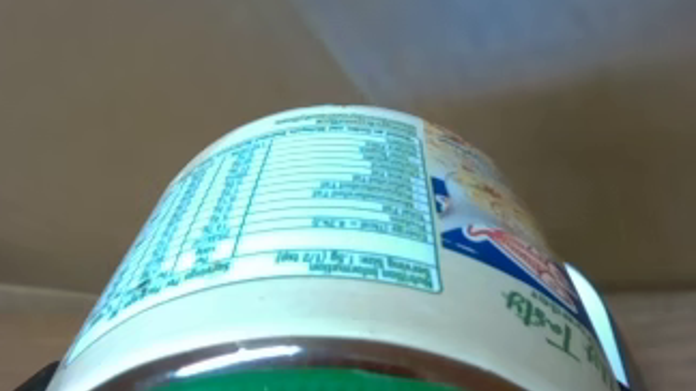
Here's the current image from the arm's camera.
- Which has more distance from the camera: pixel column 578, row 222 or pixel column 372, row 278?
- Pixel column 578, row 222
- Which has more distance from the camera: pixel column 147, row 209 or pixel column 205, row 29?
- Pixel column 147, row 209
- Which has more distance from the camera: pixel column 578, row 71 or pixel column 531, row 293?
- Pixel column 578, row 71
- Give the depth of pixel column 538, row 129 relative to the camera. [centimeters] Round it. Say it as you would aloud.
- Twenty-two centimetres
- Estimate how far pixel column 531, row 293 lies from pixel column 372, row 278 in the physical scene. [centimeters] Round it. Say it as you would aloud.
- Two centimetres
